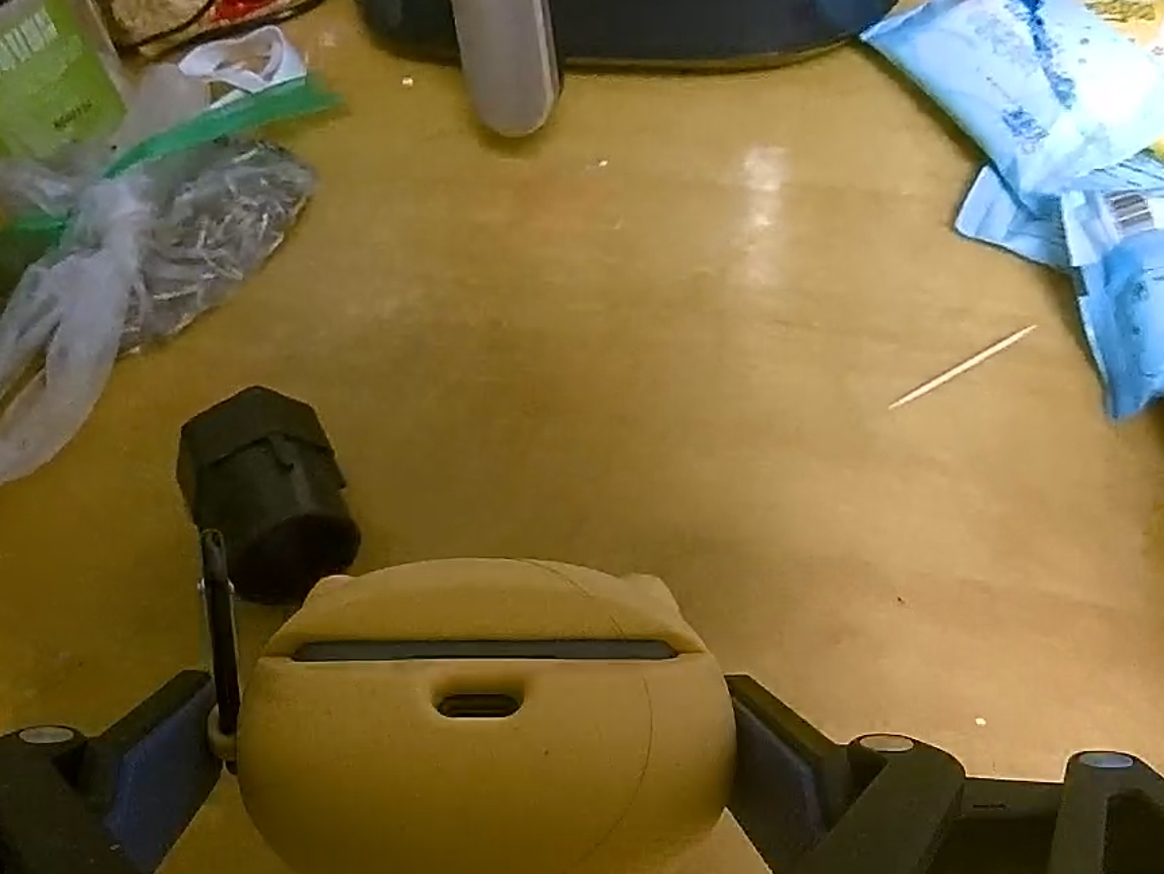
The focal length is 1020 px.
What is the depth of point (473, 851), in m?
0.11
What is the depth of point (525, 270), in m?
0.35
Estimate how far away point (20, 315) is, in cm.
35.3
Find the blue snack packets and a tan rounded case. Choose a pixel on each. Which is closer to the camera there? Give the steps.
Blue snack packets: pixel (1099, 143), depth ≈ 28.4 cm
Tan rounded case: pixel (492, 751), depth ≈ 11.2 cm
Compare the depths: 11.2 < 28.4
Answer: tan rounded case
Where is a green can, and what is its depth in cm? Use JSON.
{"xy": [26, 76], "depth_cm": 40.4}
